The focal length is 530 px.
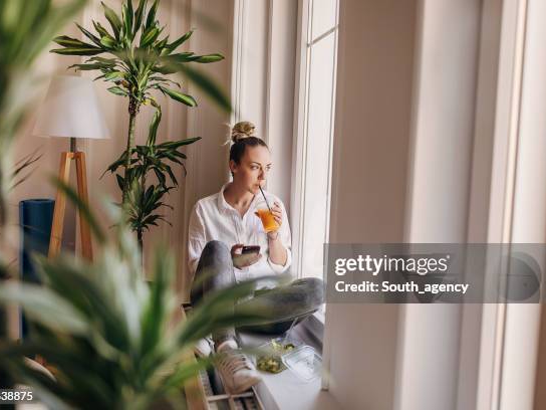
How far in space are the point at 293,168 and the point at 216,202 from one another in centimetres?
39

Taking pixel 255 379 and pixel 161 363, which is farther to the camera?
pixel 255 379

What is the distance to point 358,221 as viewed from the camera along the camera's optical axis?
1051 millimetres

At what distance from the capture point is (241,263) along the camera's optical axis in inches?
79.4

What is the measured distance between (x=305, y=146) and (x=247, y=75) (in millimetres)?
499

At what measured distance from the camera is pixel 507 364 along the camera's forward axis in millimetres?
695

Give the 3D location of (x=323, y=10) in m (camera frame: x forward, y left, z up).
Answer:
(2.14, -0.21, 0.79)

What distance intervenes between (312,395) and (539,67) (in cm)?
91

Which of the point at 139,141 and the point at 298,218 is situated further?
the point at 139,141

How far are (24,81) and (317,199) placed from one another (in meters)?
1.71

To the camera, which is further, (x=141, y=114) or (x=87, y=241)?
(x=141, y=114)

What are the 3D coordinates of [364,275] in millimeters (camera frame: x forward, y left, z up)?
(1004, -174, -134)

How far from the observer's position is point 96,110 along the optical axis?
2.51m

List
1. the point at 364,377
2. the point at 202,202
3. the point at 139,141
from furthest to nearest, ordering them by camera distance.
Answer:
the point at 139,141
the point at 202,202
the point at 364,377

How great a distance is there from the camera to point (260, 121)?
2.52 metres

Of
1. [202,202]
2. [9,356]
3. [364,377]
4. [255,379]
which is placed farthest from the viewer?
[202,202]

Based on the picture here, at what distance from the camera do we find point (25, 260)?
2785 millimetres

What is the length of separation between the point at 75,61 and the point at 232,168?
1.67 metres

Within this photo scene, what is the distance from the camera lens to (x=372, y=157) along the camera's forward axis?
99 centimetres

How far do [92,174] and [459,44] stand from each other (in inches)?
108

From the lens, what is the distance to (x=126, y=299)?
0.44m

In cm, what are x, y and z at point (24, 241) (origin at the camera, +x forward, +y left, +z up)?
(67, 31, -5)

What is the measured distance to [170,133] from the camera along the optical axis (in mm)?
3100
